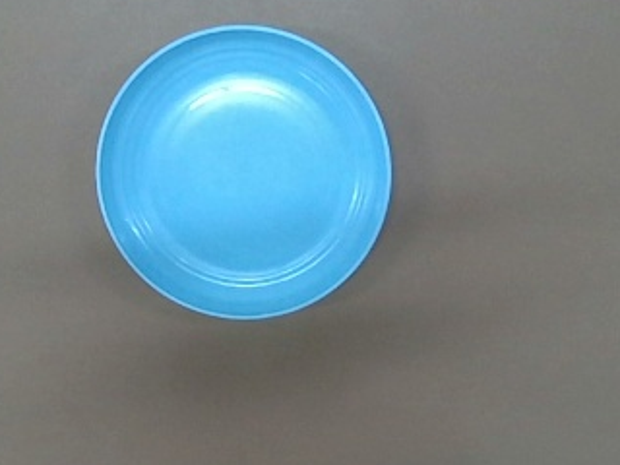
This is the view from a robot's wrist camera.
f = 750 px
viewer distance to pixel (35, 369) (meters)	0.544
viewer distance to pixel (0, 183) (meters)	0.516
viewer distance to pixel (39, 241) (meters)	0.526
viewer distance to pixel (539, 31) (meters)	0.514
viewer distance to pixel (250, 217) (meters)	0.523
